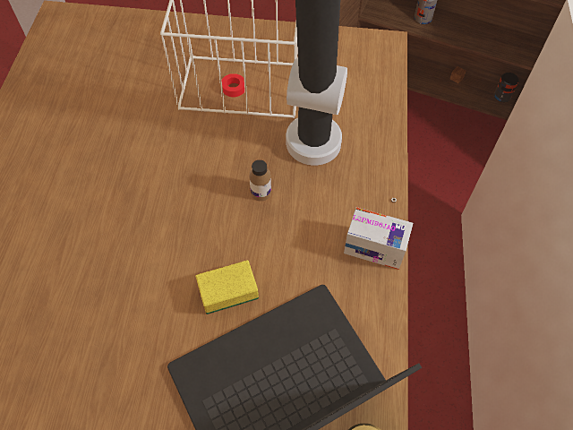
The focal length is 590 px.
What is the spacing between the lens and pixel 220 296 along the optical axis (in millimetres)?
1068

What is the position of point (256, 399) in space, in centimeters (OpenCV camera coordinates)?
(-5.1, 31.2, 100.0)

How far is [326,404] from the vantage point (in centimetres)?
99.4

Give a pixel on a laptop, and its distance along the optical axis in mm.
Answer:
(281, 370), 1025 mm

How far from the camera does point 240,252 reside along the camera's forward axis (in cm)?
116.1

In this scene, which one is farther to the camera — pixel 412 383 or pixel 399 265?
pixel 412 383

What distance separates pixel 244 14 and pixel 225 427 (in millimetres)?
2230

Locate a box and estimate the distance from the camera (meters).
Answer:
(378, 237), 1.087 meters

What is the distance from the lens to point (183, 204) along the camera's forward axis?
1219 millimetres

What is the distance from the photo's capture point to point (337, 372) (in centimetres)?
102.4

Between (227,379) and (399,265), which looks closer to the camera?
(227,379)

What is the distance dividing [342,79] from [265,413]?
2.012 ft

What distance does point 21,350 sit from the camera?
1058mm

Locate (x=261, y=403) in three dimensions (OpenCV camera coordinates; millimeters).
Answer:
(-41, 319, 996)

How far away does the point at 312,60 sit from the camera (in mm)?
1013

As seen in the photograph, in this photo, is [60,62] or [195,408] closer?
[195,408]

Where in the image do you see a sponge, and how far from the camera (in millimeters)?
(227, 287), 1077 millimeters

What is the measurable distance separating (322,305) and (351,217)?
0.692 ft

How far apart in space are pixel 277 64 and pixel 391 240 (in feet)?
1.897

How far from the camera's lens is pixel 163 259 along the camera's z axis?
3.782ft
